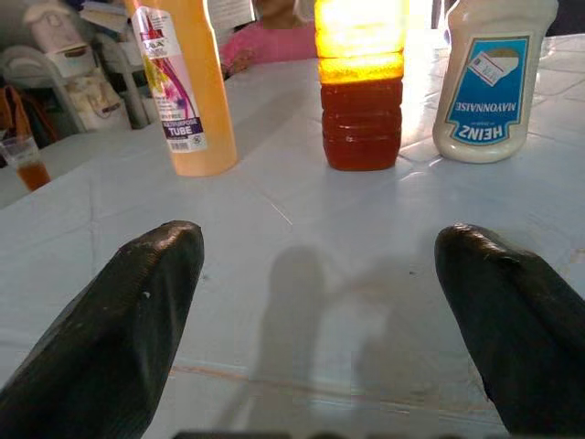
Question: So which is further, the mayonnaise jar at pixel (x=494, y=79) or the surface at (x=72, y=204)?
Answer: The surface at (x=72, y=204)

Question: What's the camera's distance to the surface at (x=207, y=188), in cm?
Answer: 28.2 cm

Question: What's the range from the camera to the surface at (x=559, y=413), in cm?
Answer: 6.0 cm

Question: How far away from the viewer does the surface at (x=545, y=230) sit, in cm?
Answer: 19.2 cm

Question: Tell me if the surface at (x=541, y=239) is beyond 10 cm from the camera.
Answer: Yes

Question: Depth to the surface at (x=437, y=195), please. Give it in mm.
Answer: 236 mm

